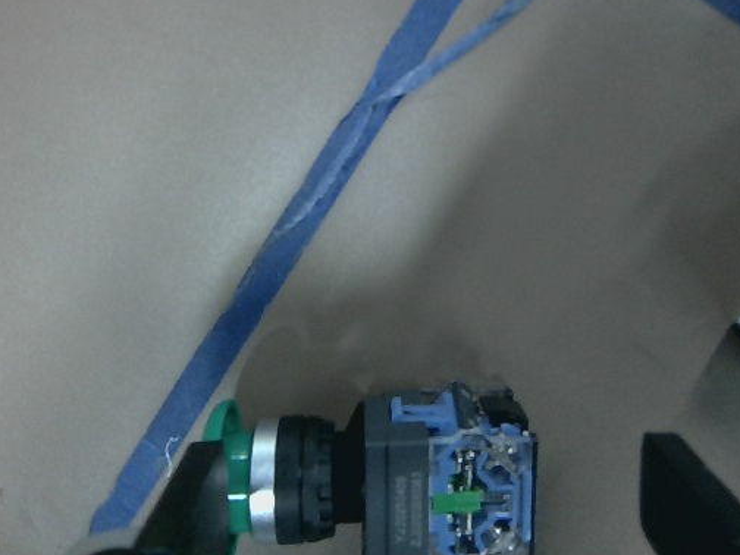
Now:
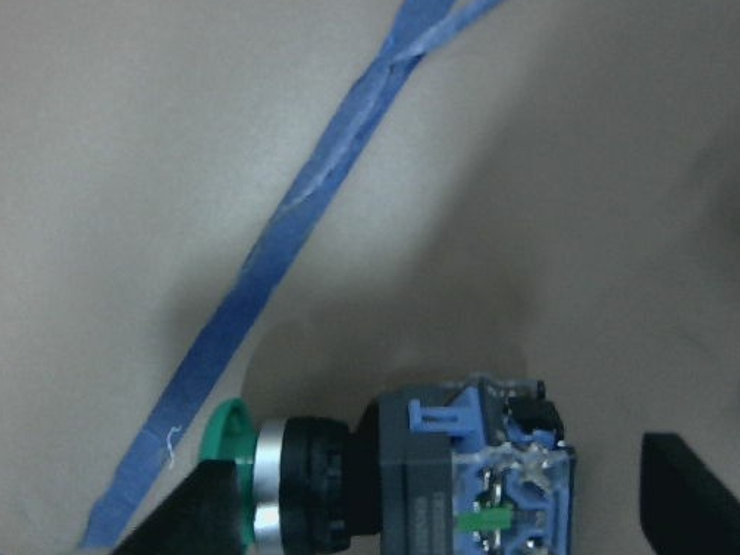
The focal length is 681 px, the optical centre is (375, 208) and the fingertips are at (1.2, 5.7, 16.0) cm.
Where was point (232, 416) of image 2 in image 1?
[229, 416]
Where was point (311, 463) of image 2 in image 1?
[303, 450]
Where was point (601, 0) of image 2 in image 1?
[559, 49]
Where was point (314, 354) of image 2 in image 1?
[305, 364]
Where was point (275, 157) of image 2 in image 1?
[269, 187]
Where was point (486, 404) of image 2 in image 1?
[460, 402]
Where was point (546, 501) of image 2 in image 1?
[512, 484]
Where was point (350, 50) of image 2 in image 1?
[337, 91]
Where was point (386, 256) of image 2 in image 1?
[371, 276]
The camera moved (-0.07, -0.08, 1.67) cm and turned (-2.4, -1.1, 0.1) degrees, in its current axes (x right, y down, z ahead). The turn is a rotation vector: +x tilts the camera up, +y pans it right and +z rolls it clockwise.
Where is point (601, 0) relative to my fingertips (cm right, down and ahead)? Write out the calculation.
In image 1: (559, 49)
Lens distortion: small
With the camera's turn undone = (559, 49) rotated by (2.4, 1.1, -0.1) degrees = (575, 17)
Parallax in x = 575 − 601 = -26 px
Pixels from centre = 575 − 375 = 200 px
Depth = (focal length × move right − pixels from centre × move ahead) ÷ parallax = (681 × (-0.07) − 200 × 1.67) ÷ (-26) = (-47.67 − 334) ÷ (-26) = -381.67 ÷ (-26) = 14.7 cm
Right of the camera = (x − centre x) × depth ÷ focal length = (601 − 375) × 14.7 ÷ 681 = 4.9 cm
Down from the camera = (y − centre y) × depth ÷ focal length = (0 − 208) × 14.7 ÷ 681 = -4.5 cm
Offset = (right, down, depth) − fingertips = (4.9, -4.5, 14.7) − (1.2, 5.7, 16.0) = (3.7, -10.2, -1.3) cm
Is that point where the fingertips would close? no
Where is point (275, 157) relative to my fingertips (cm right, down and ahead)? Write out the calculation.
In image 1: (269, 187)
Lens distortion: small
With the camera's turn undone = (269, 187) rotated by (2.4, 1.1, -0.1) degrees = (282, 159)
Parallax in x = 282 − 275 = 7 px, too small to triangulate
Estimated depth ≈ 16.0 cm
Right of the camera = (x − centre x) × depth ÷ focal length = (275 − 375) × 16.0 ÷ 681 = -2.3 cm
Down from the camera = (y − centre y) × depth ÷ focal length = (157 − 208) × 16.0 ÷ 681 = -1.2 cm
Offset = (right, down, depth) − fingertips = (-2.3, -1.2, 16.0) − (1.2, 5.7, 16.0) = (-3.5, -6.9, 0.0) cm
Is that point where the fingertips would close? no
